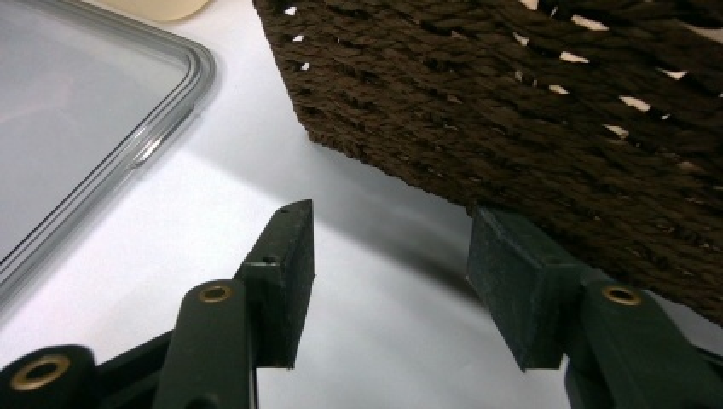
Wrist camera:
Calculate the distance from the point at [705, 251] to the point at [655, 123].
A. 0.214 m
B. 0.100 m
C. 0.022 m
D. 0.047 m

D. 0.047 m

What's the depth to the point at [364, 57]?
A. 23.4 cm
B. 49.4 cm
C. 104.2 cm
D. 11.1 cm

D. 11.1 cm

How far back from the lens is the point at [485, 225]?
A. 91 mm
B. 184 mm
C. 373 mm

A. 91 mm

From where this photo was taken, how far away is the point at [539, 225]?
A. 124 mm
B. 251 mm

A. 124 mm

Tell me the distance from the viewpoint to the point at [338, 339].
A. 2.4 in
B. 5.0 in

B. 5.0 in

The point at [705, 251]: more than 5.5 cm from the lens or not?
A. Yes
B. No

A. Yes

